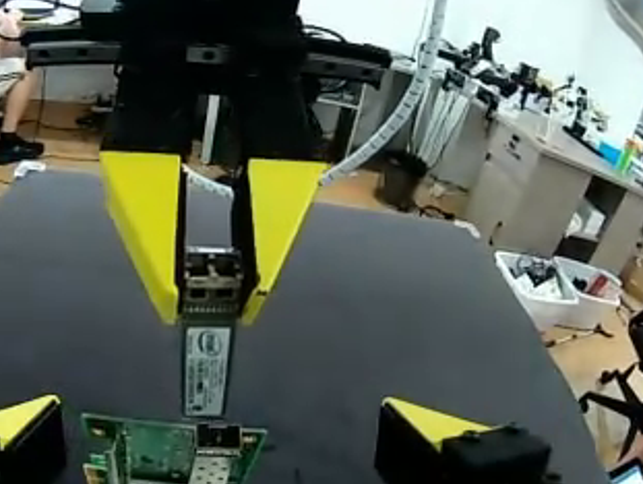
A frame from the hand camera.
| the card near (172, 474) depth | 150 millimeters |
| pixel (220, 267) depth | 126 millimeters |
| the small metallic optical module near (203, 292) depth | 123 millimeters |
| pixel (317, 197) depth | 2326 millimeters |
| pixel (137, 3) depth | 136 millimeters |
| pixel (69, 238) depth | 407 millimeters |
